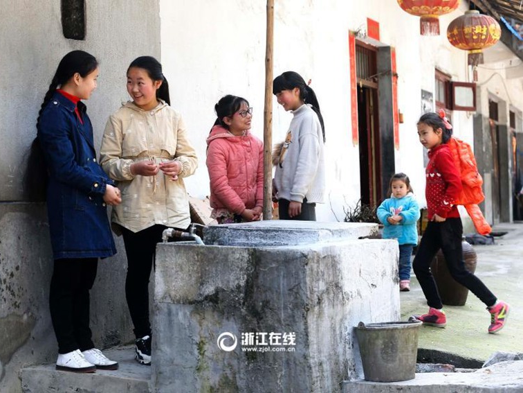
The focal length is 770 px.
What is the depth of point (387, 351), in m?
3.422
